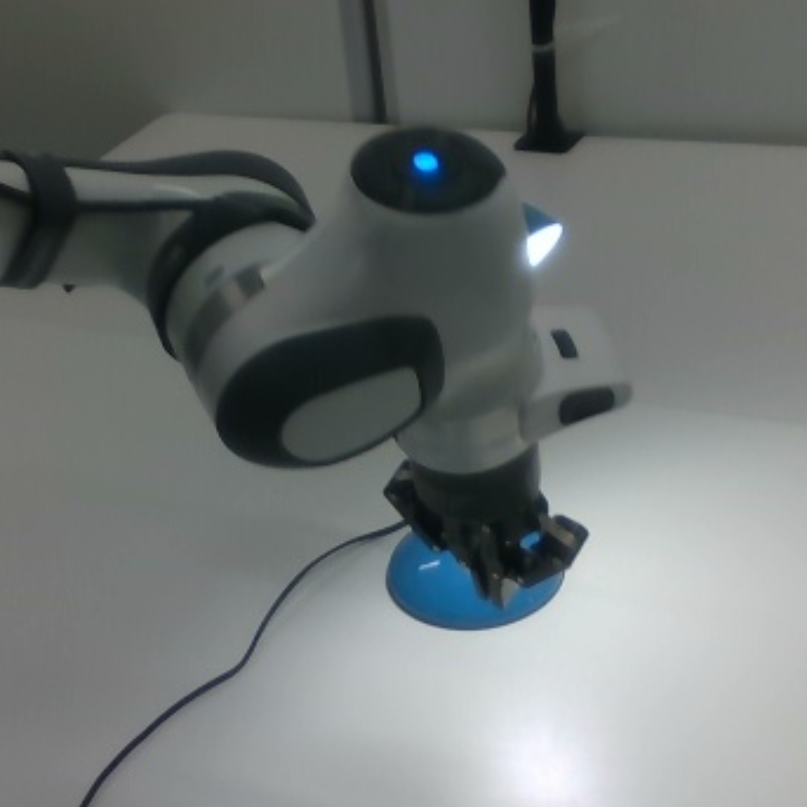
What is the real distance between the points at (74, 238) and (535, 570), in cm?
34.1
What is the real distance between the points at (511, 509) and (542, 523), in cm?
3.3
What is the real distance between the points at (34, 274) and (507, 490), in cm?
28.0
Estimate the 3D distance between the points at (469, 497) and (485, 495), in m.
0.009
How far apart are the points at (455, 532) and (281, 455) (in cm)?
21.7
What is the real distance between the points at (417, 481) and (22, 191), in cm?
27.6
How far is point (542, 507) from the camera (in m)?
0.827
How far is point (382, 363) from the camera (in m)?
0.650
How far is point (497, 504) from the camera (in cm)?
79.3
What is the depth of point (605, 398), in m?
0.753
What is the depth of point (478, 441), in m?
0.738
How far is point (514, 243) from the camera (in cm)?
66.0
